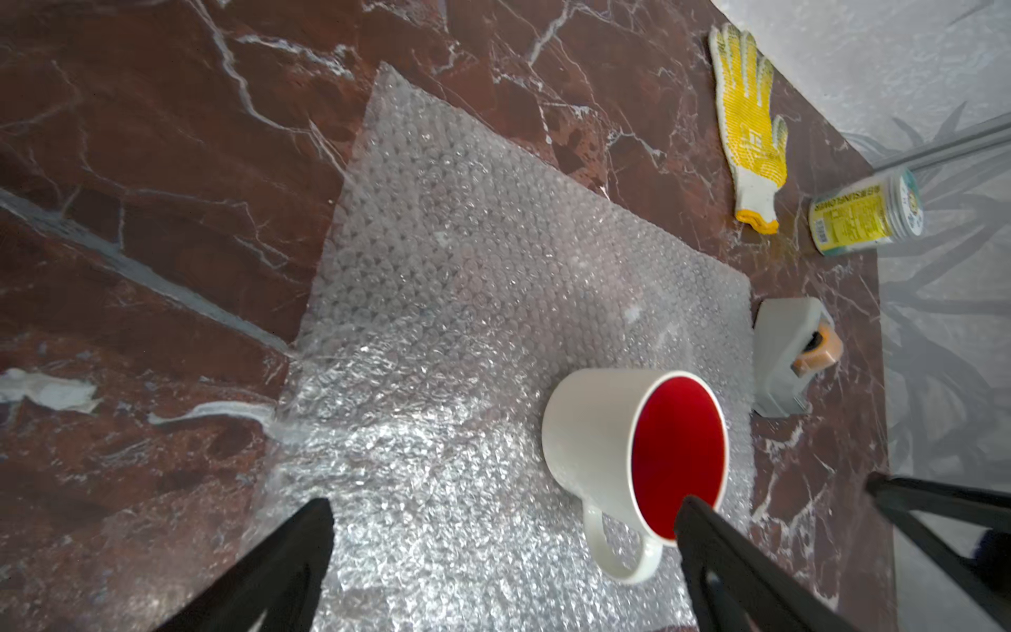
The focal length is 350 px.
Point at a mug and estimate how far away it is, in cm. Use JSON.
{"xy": [661, 440], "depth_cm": 24.5}
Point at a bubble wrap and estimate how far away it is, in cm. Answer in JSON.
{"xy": [493, 282], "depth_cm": 24.0}
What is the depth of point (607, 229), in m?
0.297
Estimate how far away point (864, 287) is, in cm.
55.3
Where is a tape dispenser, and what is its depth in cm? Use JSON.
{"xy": [798, 345], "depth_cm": 35.4}
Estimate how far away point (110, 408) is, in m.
0.148
